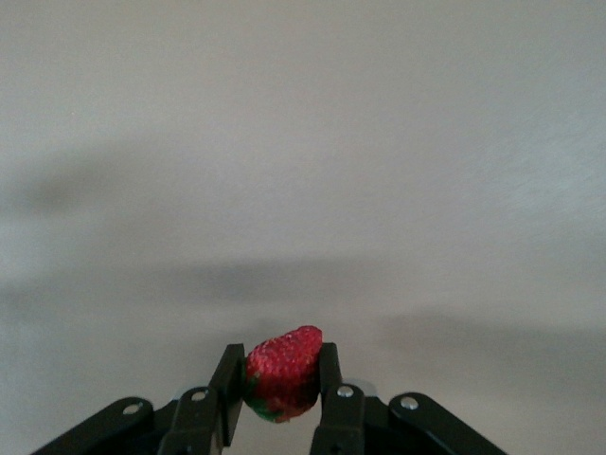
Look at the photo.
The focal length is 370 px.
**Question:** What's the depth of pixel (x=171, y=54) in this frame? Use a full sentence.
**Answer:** The camera is separated from pixel (x=171, y=54) by 0.28 meters.

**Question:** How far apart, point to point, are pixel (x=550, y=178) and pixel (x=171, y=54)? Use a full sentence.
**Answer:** The direct distance between pixel (x=550, y=178) and pixel (x=171, y=54) works out to 0.27 meters.

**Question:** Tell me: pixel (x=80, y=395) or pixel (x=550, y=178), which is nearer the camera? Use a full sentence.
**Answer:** Between pixel (x=80, y=395) and pixel (x=550, y=178), the lens is nearest to pixel (x=550, y=178).

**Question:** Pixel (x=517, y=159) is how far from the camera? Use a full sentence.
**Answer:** Relative to the camera, pixel (x=517, y=159) sits at a depth of 0.21 meters.

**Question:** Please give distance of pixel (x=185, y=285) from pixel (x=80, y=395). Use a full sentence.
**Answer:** The distance of pixel (x=185, y=285) from pixel (x=80, y=395) is about 0.14 meters.

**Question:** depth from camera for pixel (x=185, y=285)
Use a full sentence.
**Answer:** The distance between the lens and pixel (x=185, y=285) is 0.28 meters.

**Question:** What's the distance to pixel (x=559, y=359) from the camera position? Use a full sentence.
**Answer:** In camera coordinates, pixel (x=559, y=359) has a depth of 0.20 meters.

